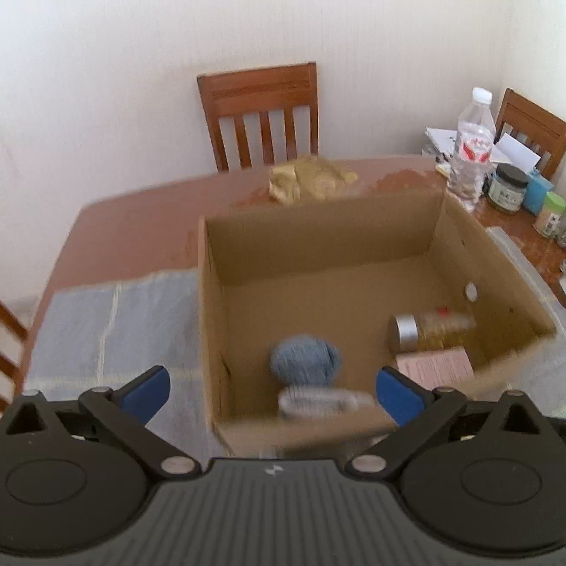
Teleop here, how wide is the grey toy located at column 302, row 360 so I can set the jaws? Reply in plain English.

Probably around 60 millimetres.

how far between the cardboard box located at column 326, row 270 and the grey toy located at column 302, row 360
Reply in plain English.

About 174 millimetres apart.

